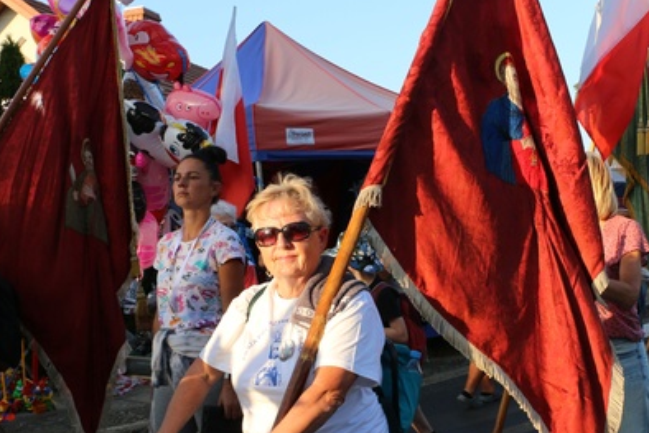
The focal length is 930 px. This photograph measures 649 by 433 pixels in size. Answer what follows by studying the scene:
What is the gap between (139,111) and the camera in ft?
26.2

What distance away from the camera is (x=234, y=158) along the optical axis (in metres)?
8.81

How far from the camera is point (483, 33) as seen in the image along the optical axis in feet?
11.0

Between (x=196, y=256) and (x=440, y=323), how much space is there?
4.63 ft

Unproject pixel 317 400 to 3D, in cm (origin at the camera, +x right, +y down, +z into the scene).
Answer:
(-2, 51, 260)

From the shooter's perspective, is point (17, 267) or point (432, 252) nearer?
point (432, 252)

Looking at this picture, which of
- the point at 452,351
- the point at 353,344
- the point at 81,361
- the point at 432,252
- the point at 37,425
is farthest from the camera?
the point at 452,351

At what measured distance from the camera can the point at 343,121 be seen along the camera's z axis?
33.9 feet

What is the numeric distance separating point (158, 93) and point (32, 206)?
15.9 feet

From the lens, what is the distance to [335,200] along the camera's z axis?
13.2 m

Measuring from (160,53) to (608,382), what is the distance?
22.9 feet

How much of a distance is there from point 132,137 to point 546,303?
18.1ft

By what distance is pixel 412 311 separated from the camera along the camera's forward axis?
6354 millimetres

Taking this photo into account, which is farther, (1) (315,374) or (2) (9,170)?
(2) (9,170)

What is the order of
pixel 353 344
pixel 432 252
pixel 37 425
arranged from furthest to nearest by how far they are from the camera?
pixel 37 425, pixel 432 252, pixel 353 344

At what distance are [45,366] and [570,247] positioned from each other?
259 cm

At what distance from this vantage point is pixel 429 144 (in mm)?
3185

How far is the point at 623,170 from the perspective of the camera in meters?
6.74

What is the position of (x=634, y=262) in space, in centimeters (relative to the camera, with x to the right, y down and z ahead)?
(144, 21, 421)

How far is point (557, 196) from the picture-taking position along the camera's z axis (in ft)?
11.0

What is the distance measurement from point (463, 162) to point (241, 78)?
7.91 meters

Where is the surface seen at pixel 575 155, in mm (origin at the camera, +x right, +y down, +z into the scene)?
(887, -216, 3235)
